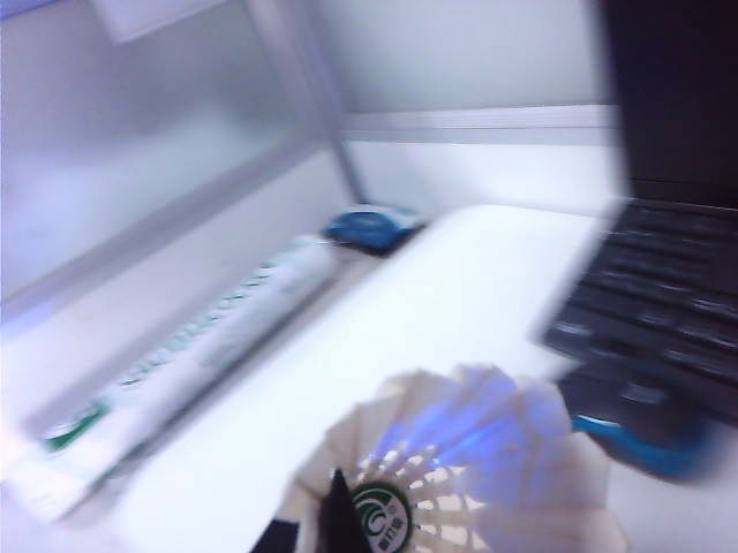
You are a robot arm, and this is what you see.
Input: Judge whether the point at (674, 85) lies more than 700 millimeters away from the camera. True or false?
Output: false
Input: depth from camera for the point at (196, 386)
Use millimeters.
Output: approx. 554 millimeters
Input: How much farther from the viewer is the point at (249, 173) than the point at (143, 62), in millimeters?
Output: approx. 96 millimeters
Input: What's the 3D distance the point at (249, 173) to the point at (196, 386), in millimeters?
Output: approx. 289 millimeters
